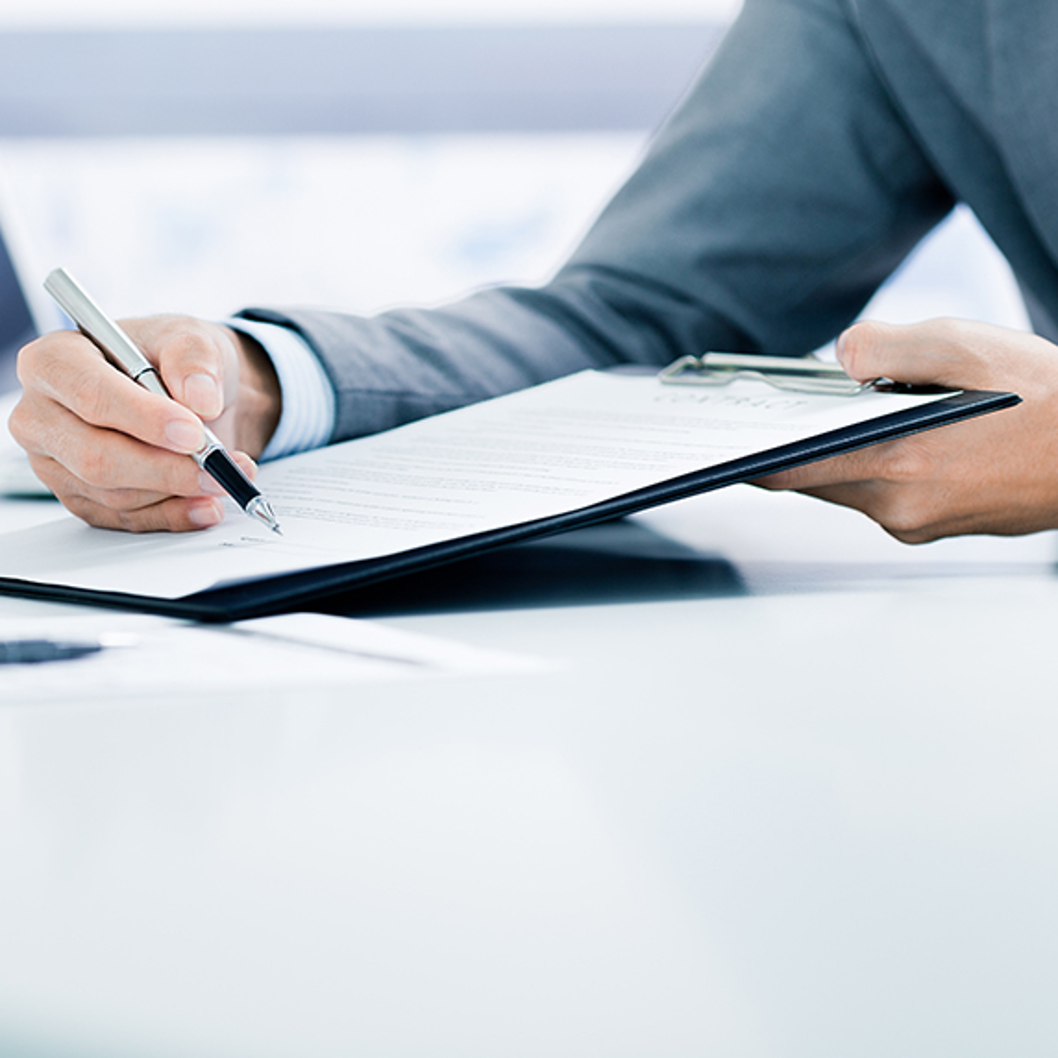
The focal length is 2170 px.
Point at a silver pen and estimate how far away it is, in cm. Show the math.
Location: (156, 385)
Opposite edges: (52, 272), (282, 533)
Span in the image = √((282 - 52)² + (533 - 272)²) = 348 px
Real span ≈ 11.2 cm
Depth = focal length · real span / span in the image = 2170 · 11.2 / 348 = 69.8 cm
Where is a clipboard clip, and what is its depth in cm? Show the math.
Location: (766, 374)
Opposite edges: (659, 370), (885, 381)
Span in the image = √((885 - 659)² + (381 - 370)²) = 226 px
Real span ≈ 7.6 cm
Depth = focal length · real span / span in the image = 2170 · 7.6 / 226 = 73.0 cm
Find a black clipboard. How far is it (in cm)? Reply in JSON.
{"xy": [472, 544], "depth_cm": 59.1}
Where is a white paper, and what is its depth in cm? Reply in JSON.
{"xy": [435, 485], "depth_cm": 66.4}
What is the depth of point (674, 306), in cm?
95.5
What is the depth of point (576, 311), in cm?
91.1
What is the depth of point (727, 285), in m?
0.98
